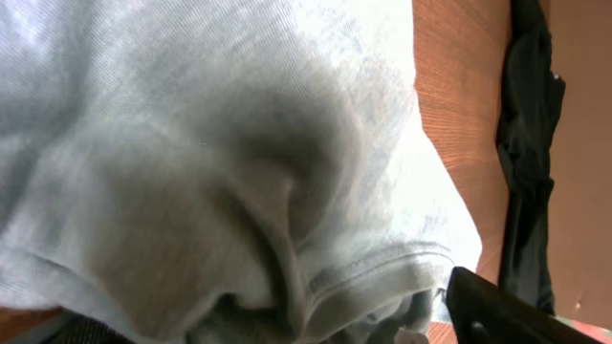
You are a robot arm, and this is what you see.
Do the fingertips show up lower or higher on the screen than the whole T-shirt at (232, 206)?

lower

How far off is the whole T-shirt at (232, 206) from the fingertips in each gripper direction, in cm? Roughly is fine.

2 cm to the left / 2 cm up / 1 cm forward

